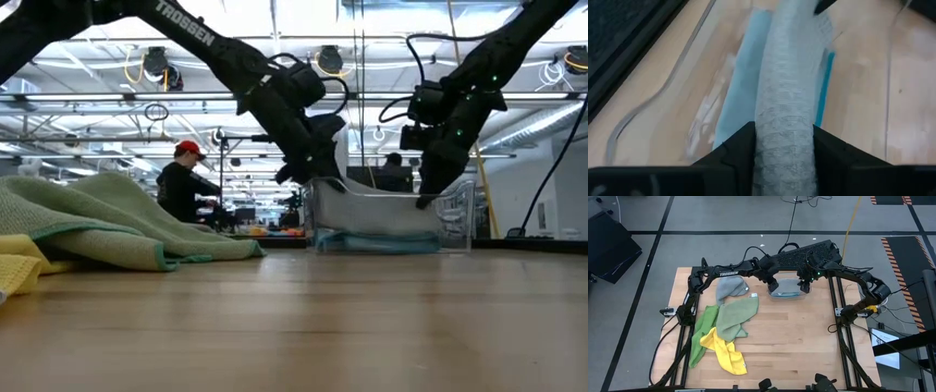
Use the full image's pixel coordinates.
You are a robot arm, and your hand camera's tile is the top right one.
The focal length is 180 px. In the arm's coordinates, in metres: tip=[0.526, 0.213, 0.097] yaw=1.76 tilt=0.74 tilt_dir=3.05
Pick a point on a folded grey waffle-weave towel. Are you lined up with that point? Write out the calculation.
Folded grey waffle-weave towel: at (784, 103)
Spot straight below the gripper: (779, 130)
Error right in the picture ≈ -0.004 m
Error up in the picture ≈ 0.009 m
Picture right, in the arm's axes = (cos(yaw), sin(yaw)) = (cos(1.76), sin(1.76)) = (-0.188, 0.982)
Picture up, in the arm's axes = (-sin(yaw), cos(yaw)) = (-0.982, -0.188)
Move = error right × picture right + error up × picture up = -0.004 × (-0.188, 0.982) + 0.009 × (-0.982, -0.188) = (-0.008, -0.006) m
Target = tip + move = (0.526, 0.213) + (-0.008, -0.006) = (0.518, 0.207) m
Distance to move = √((-0.008)² + (-0.006)²) = 0.010 m
Lined up (within 0.02 m)? 0.010 < 0.02, so yes
